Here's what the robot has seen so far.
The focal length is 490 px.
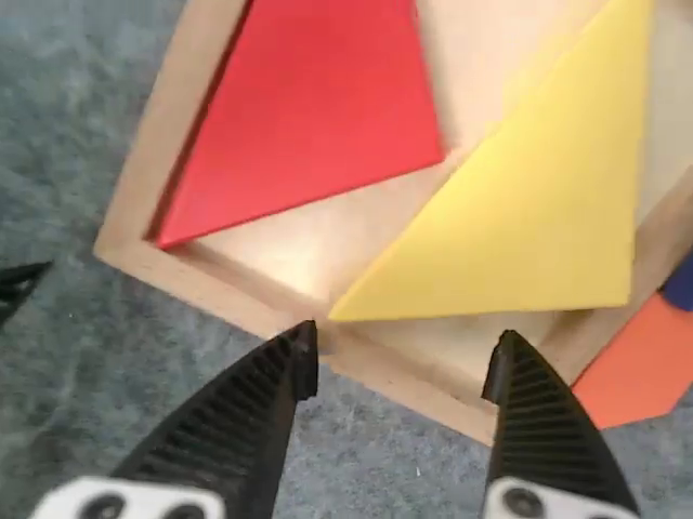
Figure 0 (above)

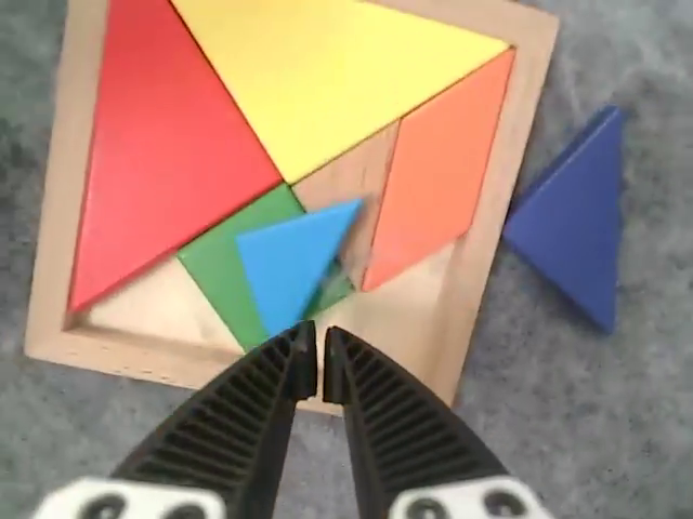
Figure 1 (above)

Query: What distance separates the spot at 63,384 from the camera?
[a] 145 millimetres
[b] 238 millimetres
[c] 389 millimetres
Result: [a] 145 millimetres
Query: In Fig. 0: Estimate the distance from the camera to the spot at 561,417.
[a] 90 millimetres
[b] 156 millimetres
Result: [a] 90 millimetres
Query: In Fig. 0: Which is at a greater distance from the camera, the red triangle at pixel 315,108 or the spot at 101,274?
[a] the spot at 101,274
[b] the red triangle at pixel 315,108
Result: [a] the spot at 101,274
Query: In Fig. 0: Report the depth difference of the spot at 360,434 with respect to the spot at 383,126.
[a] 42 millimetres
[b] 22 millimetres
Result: [a] 42 millimetres
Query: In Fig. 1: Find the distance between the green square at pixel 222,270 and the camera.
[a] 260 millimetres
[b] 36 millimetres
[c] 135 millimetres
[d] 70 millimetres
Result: [c] 135 millimetres
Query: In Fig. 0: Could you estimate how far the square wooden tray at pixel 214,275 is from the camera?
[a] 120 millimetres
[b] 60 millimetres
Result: [a] 120 millimetres
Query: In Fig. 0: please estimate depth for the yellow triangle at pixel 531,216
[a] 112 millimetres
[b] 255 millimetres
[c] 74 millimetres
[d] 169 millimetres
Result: [a] 112 millimetres
